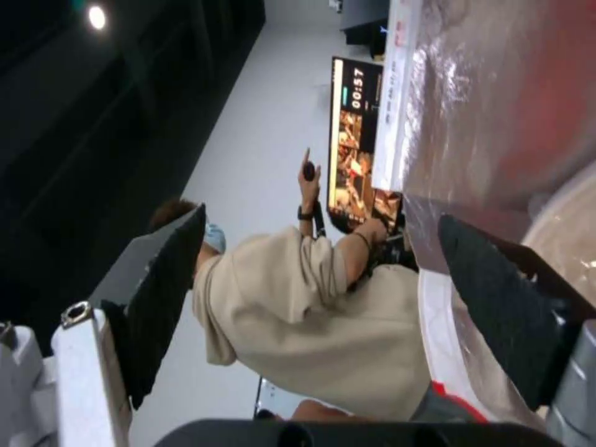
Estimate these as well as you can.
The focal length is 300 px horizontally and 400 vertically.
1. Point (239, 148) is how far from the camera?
Roughly 426.9 cm
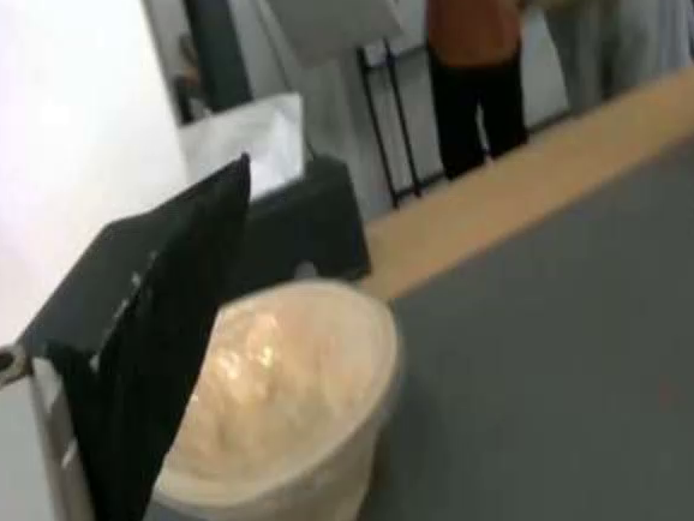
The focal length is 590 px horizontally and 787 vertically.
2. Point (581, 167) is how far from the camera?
Roughly 67.7 cm
